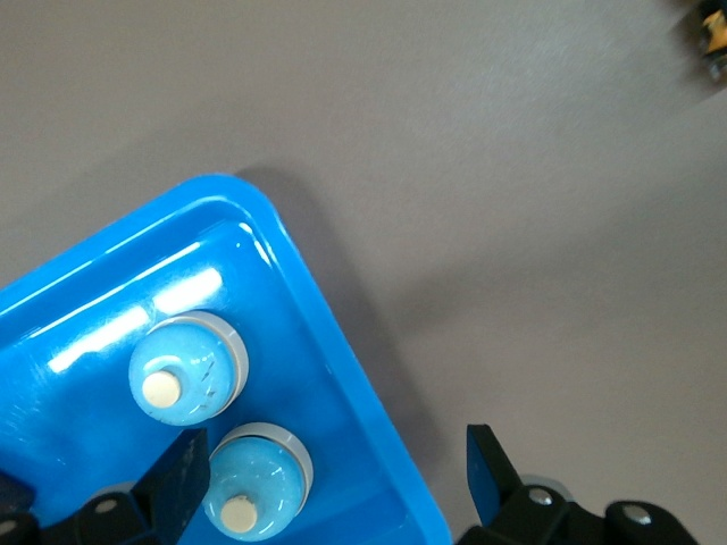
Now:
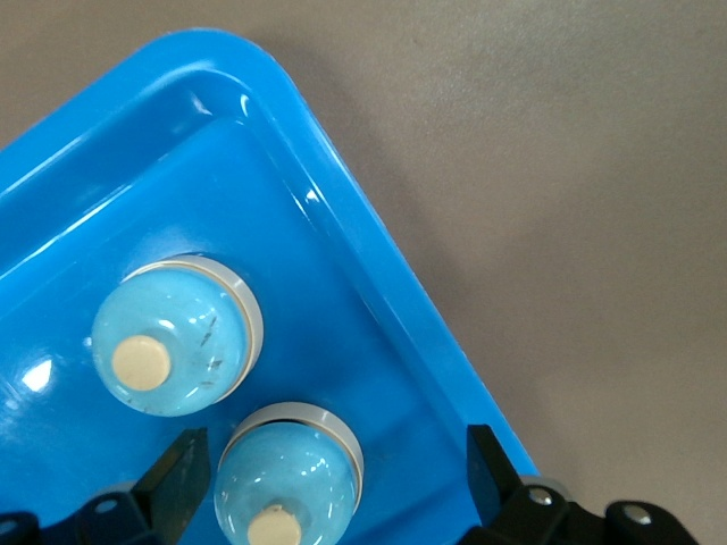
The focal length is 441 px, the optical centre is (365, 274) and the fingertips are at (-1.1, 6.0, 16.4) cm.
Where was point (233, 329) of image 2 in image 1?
[225, 369]
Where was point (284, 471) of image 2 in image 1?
[251, 472]
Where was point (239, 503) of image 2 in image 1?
[217, 491]
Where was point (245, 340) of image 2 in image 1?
[233, 376]
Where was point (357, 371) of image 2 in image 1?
[313, 405]
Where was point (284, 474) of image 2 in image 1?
[251, 474]
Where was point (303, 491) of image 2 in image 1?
[263, 488]
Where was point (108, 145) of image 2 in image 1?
[152, 239]
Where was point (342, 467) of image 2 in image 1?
[294, 474]
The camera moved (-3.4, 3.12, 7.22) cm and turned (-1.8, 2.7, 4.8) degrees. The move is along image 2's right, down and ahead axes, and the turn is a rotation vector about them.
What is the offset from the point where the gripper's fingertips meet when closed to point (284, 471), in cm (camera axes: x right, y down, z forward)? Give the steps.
Match in image 1: (251, 472)
Lens distortion: small
Corrected for the turn = (251, 472) rotated by (1.8, -2.7, -4.8) degrees = (247, 468)
Shift in x = 247 - 284 = -37 px
Pixels from centre = 247 - 365 = -118 px
Depth = (focal length × move right - pixels from centre × move ahead) / shift = (441 × (-3.4) - (-118) × 7.22) / (-37) = (-1499.4 - (-851.96)) / (-37) = -647.44 / (-37) = 17.5 cm
Right of the camera = (x - centre x) × depth / focal length = (284 - 365) × 17.5 / 441 = -3.2 cm
Down from the camera = (y - centre y) × depth / focal length = (471 - 274) × 17.5 / 441 = 7.8 cm
From the fingertips = (right, down, depth) - fingertips = (-3.2, 7.8, 17.5) - (-1.1, 6.0, 16.4) = (-2.1, 1.8, 1.1) cm
Is that point where the fingertips would close? no
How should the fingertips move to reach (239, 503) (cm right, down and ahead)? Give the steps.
Match in image 1: (217, 491)
Lens distortion: small
Corrected for the turn = (217, 491) rotated by (1.8, -2.7, -4.8) degrees = (214, 490)
Shift in x = 214 - 239 = -25 px
Pixels from centre = 214 - 365 = -151 px
Depth = (focal length × move right - pixels from centre × move ahead) / shift = (441 × (-3.4) - (-151) × 7.22) / (-25) = (-1499.4 - (-1090.22)) / (-25) = -409.18 / (-25) = 16.4 cm
Right of the camera = (x - centre x) × depth / focal length = (239 - 365) × 16.4 / 441 = -4.7 cm
Down from the camera = (y - centre y) × depth / focal length = (503 - 274) × 16.4 / 441 = 8.5 cm
From the fingertips = (right, down, depth) - fingertips = (-4.7, 8.5, 16.4) - (-1.1, 6.0, 16.4) = (-3.6, 2.5, 0.0) cm
Is that point where the fingertips would close? no
